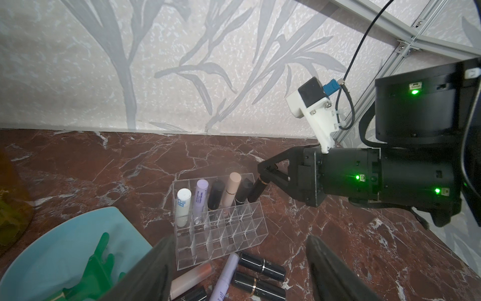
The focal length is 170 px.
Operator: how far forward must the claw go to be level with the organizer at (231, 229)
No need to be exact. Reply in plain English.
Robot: The forward distance from the fingertips along the tool axis to the organizer at (231, 229) is 148 mm.
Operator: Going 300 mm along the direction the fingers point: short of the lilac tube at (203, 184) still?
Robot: No.
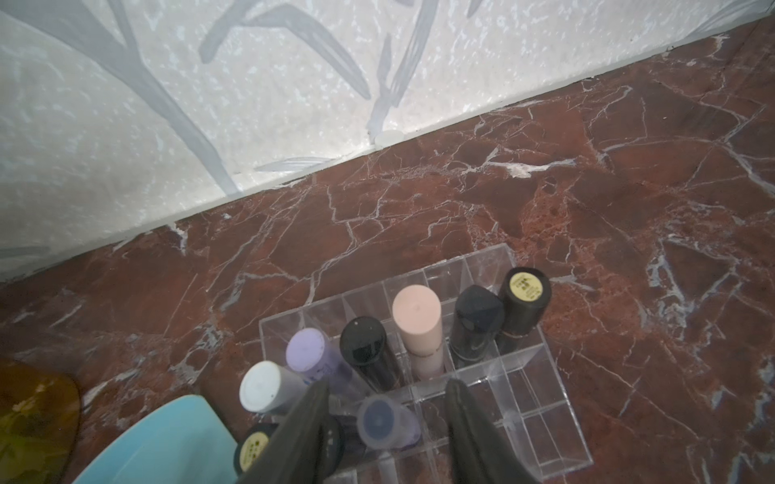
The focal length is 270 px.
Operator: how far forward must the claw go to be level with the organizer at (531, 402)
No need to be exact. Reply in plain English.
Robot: The forward distance from the fingertips along the tool axis to the organizer at (531, 402) is 47 mm.
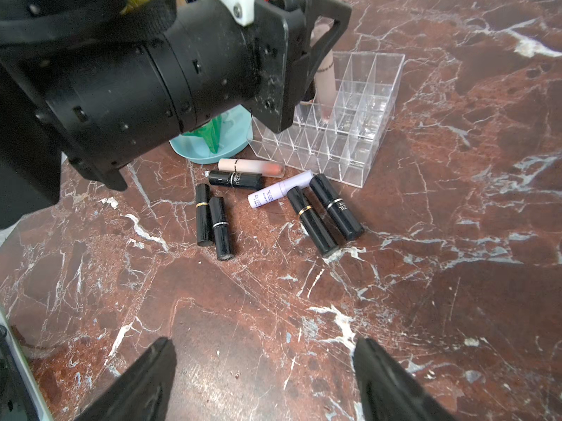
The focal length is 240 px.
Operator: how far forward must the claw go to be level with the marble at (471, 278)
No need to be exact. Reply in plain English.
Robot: The forward distance from the fingertips along the tool axis to the marble at (471, 278) is 95 mm.
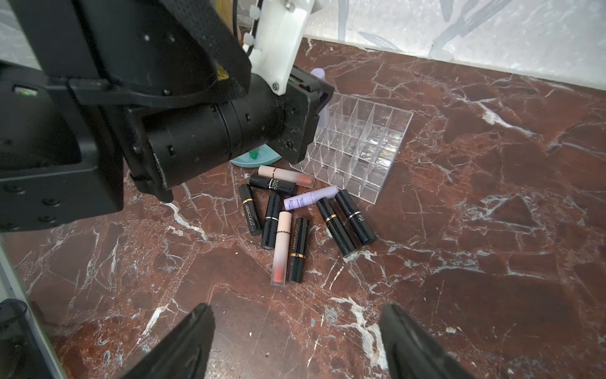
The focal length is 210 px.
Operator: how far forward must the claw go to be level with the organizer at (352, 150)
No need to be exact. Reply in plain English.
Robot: The forward distance from the fingertips along the tool axis to the organizer at (352, 150) is 255 mm.
